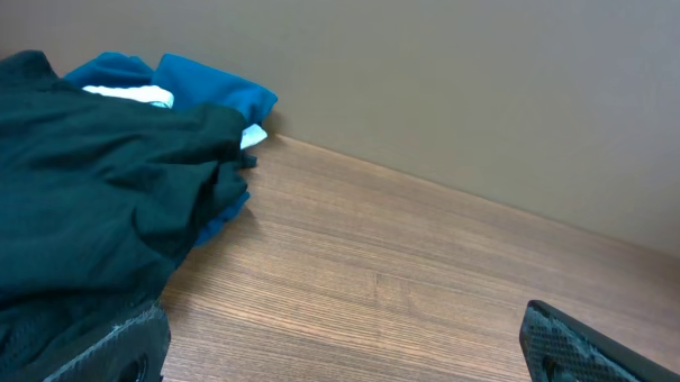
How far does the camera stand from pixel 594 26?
497 mm

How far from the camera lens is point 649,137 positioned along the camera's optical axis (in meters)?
0.584

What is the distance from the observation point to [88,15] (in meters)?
0.517

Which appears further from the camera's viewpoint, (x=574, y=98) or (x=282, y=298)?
(x=574, y=98)

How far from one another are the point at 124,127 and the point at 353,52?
32.7 cm

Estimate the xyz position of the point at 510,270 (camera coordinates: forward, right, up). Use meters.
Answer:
(0.482, 0.229, -0.106)

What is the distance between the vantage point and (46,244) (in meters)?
0.204

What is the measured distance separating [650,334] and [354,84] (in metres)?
0.522

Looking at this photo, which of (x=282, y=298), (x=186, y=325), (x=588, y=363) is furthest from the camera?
(x=282, y=298)

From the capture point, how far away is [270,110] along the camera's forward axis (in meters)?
0.587

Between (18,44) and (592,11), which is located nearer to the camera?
(592,11)

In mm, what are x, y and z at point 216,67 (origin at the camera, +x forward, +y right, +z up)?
(551, -186, 185)

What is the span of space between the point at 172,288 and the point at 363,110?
0.392 metres

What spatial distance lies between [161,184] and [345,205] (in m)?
0.247

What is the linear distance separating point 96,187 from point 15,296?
126 millimetres

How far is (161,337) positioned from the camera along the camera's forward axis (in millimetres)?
93

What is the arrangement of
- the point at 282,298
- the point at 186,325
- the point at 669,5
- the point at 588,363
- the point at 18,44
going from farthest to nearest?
the point at 18,44, the point at 669,5, the point at 282,298, the point at 186,325, the point at 588,363

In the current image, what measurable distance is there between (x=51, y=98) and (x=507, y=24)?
552mm

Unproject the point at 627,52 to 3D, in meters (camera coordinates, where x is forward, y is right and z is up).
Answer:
(0.513, 0.417, 0.201)

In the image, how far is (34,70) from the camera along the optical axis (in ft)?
1.303

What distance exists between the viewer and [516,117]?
0.575 meters

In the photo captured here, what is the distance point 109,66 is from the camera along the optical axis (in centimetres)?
49.6

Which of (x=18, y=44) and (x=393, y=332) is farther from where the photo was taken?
(x=18, y=44)
